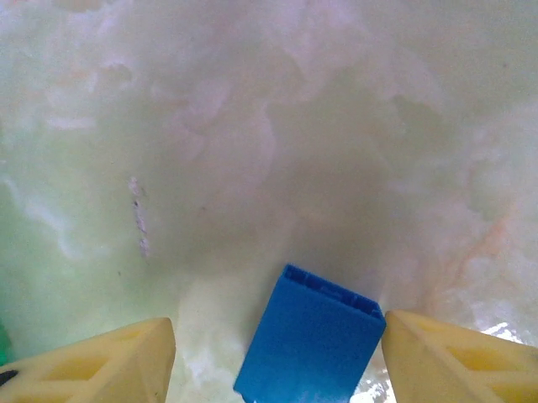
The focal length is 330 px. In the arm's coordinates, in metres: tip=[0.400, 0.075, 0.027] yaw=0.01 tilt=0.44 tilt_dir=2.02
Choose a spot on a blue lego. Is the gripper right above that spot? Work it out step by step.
Blue lego: at (310, 344)
Spot straight below the gripper: (277, 330)
Error right in the picture ≈ 0.009 m
Error up in the picture ≈ -0.003 m
Picture right, in the arm's axes = (cos(yaw), sin(yaw)) = (cos(0.01), sin(0.01)) = (1.000, 0.010)
Picture up, in the arm's axes = (-sin(yaw), cos(yaw)) = (-0.010, 1.000)
Move = error right · picture right + error up · picture up = 0.009 · (1.000, 0.010) + (-0.003) · (-0.010, 1.000) = (0.009, -0.003) m
Goal = tip + move = (0.400, 0.075) + (0.009, -0.003) = (0.409, 0.072) m
Length of the move = √(0.009² + (-0.003)²) = 0.009 m
Lined up (within 0.02 m)? 0.009 < 0.02, so yes
